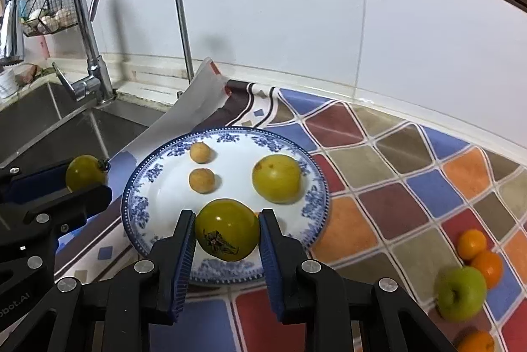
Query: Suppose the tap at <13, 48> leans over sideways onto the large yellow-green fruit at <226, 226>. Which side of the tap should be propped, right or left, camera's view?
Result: Right.
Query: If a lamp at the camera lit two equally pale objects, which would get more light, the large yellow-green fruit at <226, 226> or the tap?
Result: The large yellow-green fruit.
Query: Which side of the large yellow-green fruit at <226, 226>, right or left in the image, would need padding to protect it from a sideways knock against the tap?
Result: Left.
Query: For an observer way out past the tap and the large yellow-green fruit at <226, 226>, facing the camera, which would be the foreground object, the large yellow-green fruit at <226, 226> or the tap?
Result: The tap.
